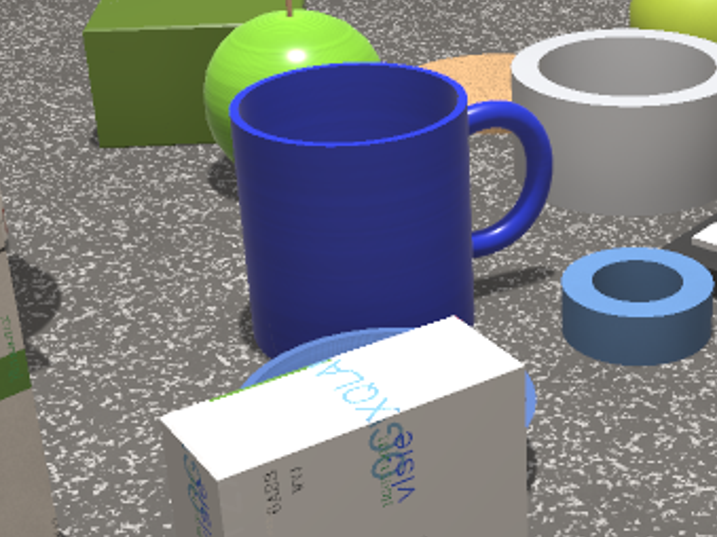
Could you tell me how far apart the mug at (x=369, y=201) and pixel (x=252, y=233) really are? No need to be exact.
2 inches
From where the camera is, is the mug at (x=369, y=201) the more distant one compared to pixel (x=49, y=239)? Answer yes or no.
No
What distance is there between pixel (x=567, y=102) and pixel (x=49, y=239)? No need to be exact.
8 inches
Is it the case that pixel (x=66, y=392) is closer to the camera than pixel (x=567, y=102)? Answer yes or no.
Yes
